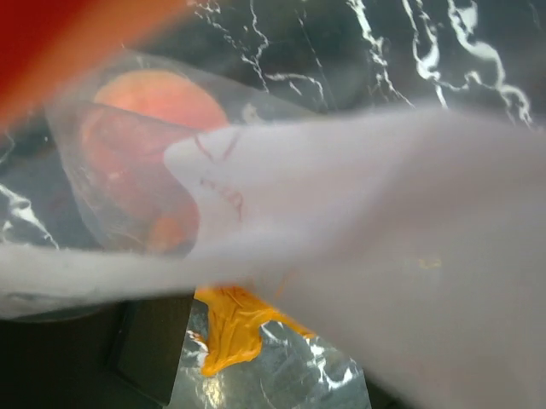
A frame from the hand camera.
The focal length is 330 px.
Operator: For this image, is the point at (277, 60) less than 50 cm away from the camera? Return a boolean.
Robot: True
Operator: 29 cm: is the point at (310, 96) farther than that from the camera? Return a boolean.
Robot: False
Operator: distance the point at (345, 66) and the point at (277, 60)
Measure in centimetres. Number only.
Robot: 4.7
